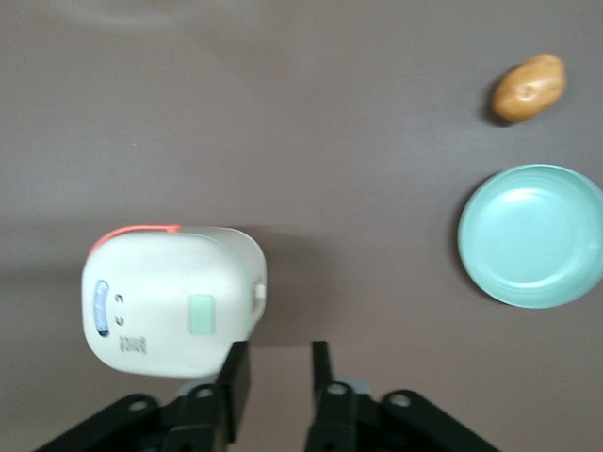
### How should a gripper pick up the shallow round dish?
Pinch its rim gently, keeping it level

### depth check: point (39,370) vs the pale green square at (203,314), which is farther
point (39,370)

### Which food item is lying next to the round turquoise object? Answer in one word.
Potato

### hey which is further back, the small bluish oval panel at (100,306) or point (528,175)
point (528,175)

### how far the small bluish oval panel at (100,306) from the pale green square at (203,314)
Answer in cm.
11.6

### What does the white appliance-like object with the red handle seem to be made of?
Hard plastic

